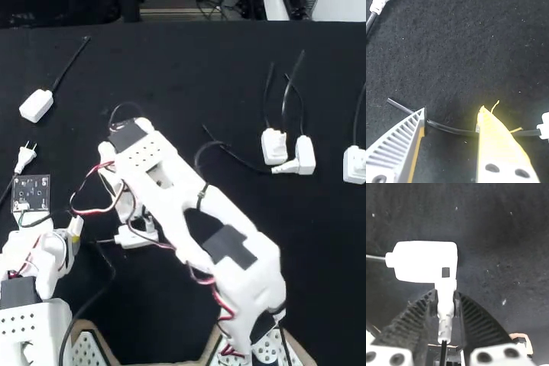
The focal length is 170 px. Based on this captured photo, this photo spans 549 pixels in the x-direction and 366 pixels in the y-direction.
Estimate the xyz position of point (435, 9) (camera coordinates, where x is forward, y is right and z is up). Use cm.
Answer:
(16.9, -2.2, 8.1)

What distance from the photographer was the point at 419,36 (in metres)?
0.163

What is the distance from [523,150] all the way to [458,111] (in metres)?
0.061

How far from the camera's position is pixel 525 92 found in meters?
0.157

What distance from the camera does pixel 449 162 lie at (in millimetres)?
144

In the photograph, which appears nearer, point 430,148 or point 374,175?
point 374,175

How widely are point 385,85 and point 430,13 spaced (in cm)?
8.3

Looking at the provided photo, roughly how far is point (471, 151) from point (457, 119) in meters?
0.028

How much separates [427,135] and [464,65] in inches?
2.75

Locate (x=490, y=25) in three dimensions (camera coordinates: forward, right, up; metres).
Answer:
(0.167, 0.031, 0.062)

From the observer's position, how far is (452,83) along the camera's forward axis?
15.5cm

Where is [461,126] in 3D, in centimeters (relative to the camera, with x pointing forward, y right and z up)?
(14.9, 0.3, -3.0)

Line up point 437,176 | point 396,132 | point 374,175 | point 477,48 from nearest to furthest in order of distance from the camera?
point 374,175 → point 396,132 → point 437,176 → point 477,48

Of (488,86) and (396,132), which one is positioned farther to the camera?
(488,86)

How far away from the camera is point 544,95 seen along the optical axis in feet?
0.514

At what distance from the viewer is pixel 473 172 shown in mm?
142

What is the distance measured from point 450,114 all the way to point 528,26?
11.0cm

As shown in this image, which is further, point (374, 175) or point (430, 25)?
point (430, 25)

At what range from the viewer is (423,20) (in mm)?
166

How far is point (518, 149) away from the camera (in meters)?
0.091

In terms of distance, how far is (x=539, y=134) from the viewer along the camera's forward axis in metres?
0.146

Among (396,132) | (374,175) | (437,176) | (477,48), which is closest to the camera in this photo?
(374,175)

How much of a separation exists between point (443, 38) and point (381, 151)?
11.6 cm
